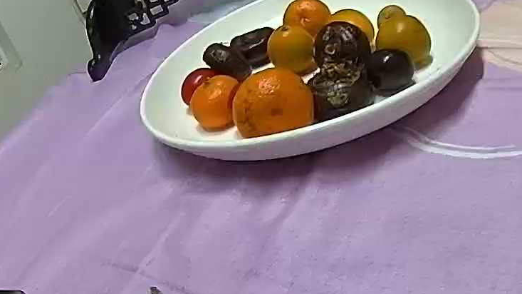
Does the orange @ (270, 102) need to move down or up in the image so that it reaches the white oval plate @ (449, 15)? up
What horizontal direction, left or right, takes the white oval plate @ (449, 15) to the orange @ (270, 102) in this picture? left
